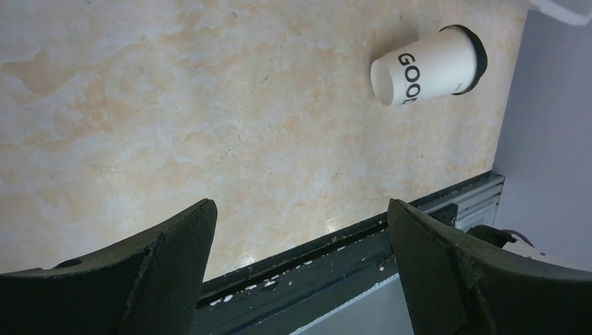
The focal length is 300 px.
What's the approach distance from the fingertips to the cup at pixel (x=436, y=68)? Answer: 0.245 m.
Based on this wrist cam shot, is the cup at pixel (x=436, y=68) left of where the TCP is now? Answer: No.
